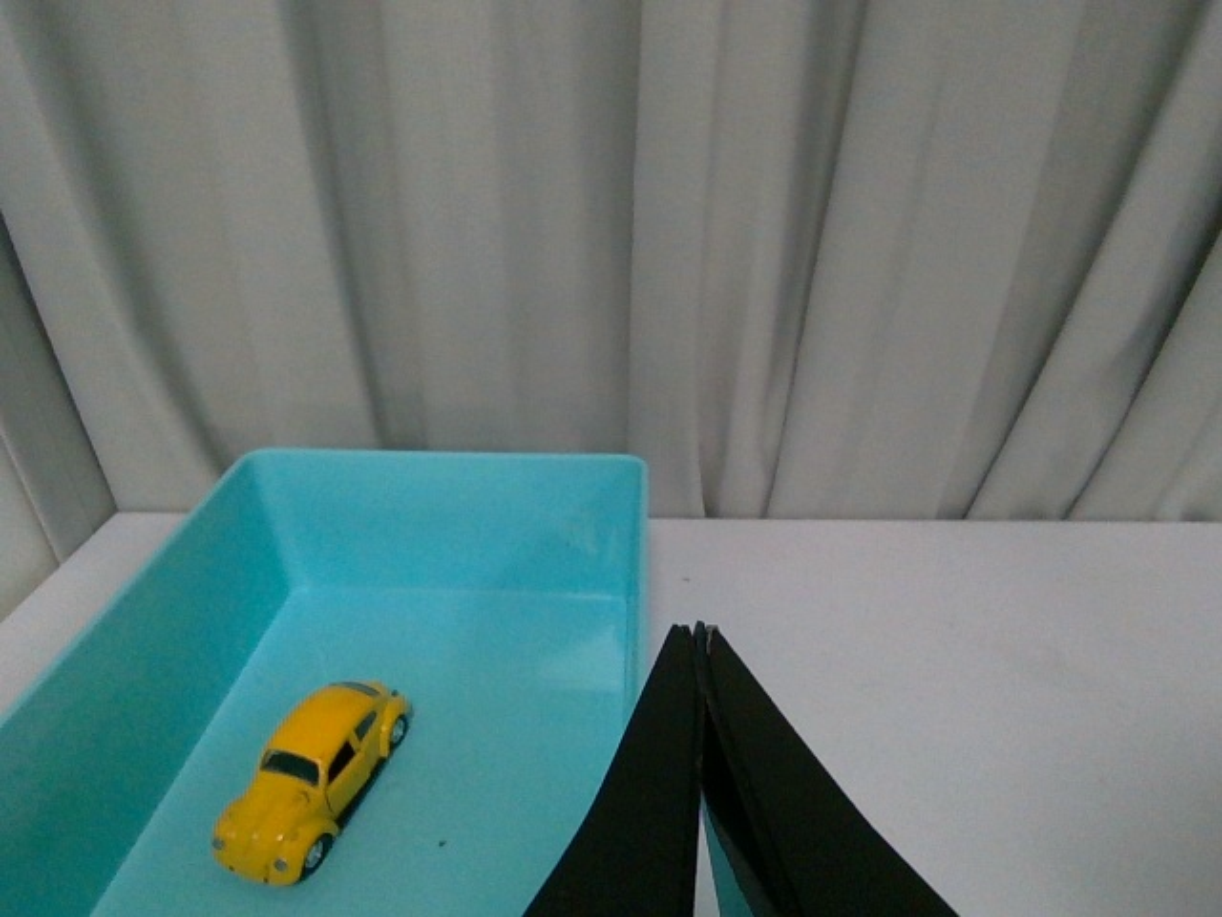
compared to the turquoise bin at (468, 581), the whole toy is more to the left in this shot.
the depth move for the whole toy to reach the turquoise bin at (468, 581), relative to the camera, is farther
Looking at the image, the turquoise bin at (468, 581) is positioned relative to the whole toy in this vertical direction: up.
